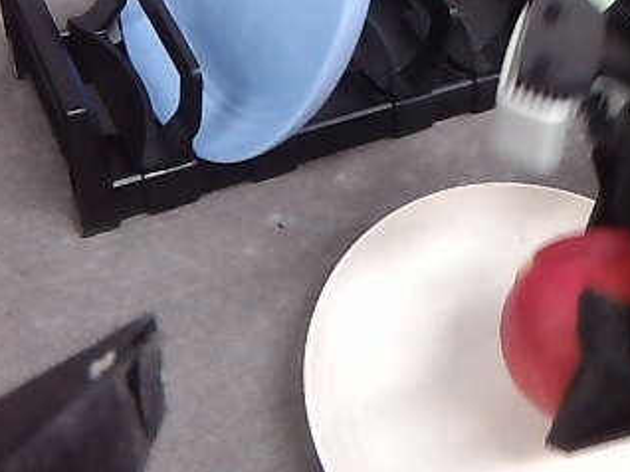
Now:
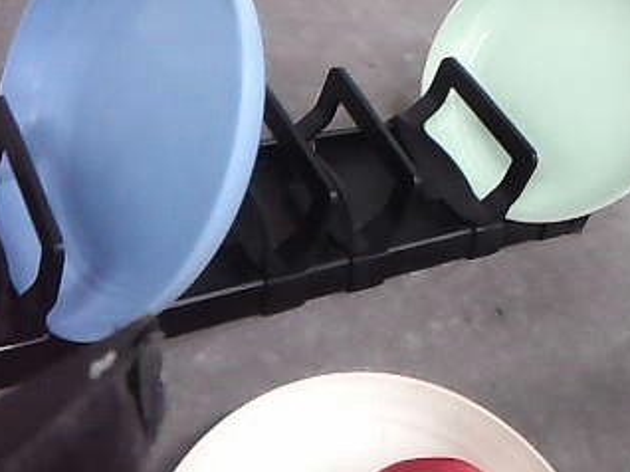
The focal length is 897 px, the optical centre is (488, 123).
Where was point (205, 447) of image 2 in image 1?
[356, 256]
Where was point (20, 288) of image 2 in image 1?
[164, 118]
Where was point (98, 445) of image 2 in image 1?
on the gripper
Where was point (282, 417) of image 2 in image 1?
[425, 227]
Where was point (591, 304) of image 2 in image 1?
out of view
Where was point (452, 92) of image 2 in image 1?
out of view
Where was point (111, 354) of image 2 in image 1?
on the gripper
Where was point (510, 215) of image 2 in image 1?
out of view
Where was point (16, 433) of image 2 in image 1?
on the gripper
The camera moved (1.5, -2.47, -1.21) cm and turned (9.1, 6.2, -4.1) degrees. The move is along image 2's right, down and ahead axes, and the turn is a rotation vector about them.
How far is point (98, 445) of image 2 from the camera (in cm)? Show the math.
Same point in image 1: it moves with the camera, so can't triangulate
Depth ≈ 10.1 cm
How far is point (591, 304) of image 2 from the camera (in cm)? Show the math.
Same point in image 1: out of view, so can't triangulate
Depth ≈ 58.1 cm
